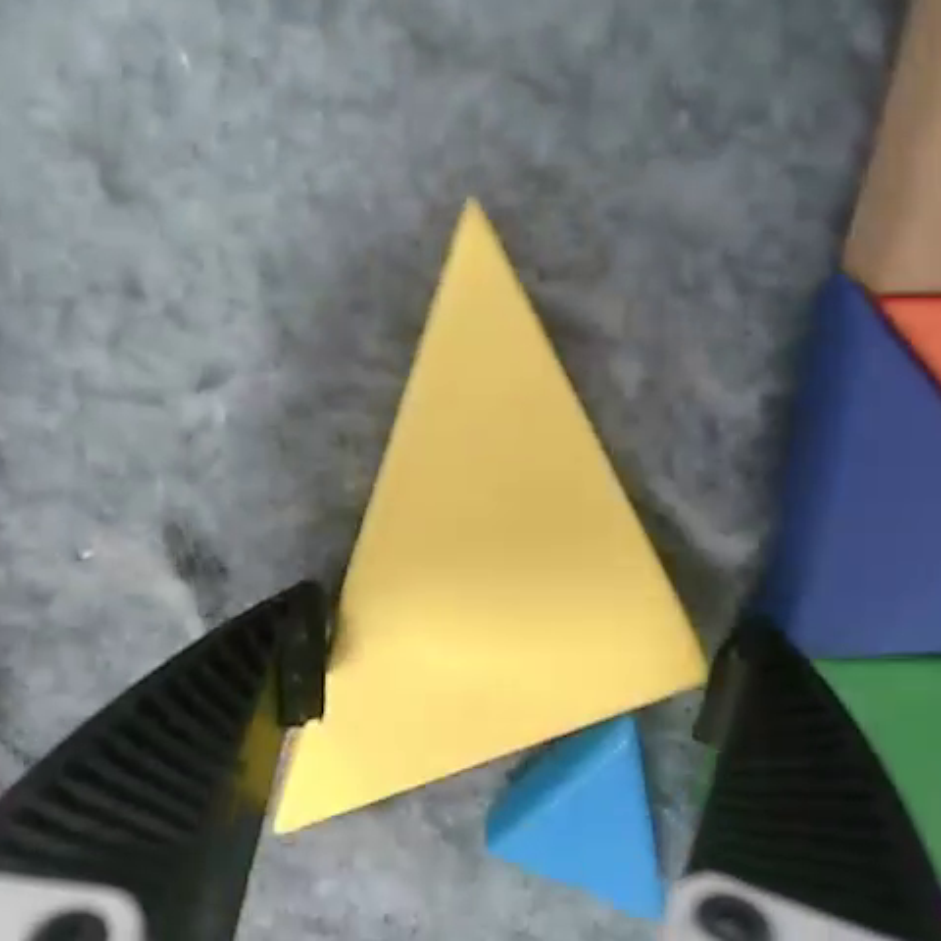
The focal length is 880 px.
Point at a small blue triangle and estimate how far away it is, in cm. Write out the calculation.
Location: (583, 812)
Edges: (486, 840), (651, 815)
Size in the image = √((651 - 486)² + (840 - 815)²) = 167 px
Actual size ≈ 2.5 cm
Depth = focal length × actual size / size in the image = 880 × 2.5 / 167 = 13.2 cm
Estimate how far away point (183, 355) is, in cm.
10.6
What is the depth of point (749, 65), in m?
0.09
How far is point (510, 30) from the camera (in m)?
0.09
